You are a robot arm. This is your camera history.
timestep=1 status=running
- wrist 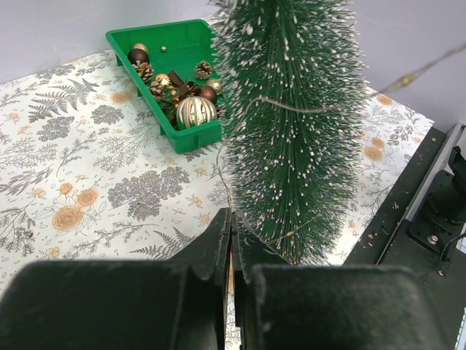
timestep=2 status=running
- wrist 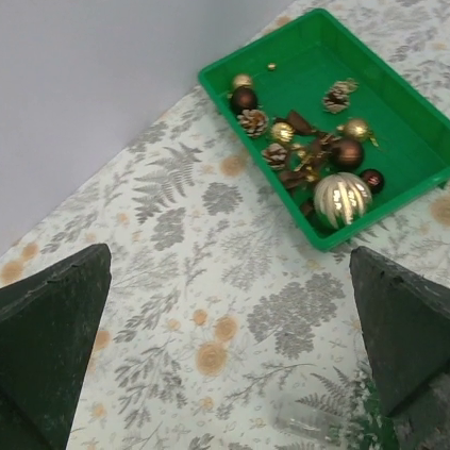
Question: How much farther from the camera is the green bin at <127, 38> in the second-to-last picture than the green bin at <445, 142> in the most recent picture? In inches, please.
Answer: 3.6

